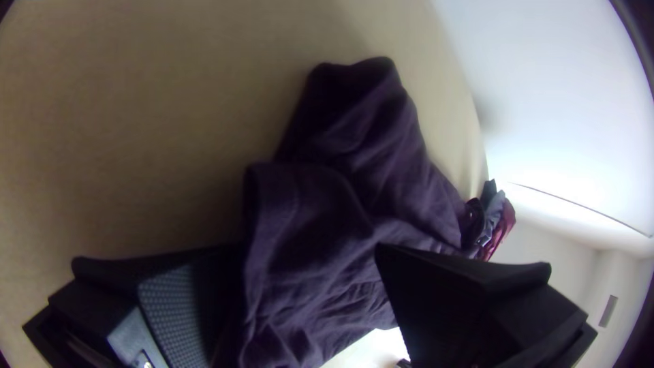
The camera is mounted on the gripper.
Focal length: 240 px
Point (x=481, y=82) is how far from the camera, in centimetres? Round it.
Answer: About 42 cm.
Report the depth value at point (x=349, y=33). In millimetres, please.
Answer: Looks like 100 mm.
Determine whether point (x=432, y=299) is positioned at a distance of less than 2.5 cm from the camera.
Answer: Nope.
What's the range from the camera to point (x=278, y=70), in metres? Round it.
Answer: 0.08 m from the camera.
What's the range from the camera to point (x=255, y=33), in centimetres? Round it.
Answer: I'd say 7 cm.
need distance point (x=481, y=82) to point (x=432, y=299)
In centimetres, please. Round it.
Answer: Somewhere around 60 cm.
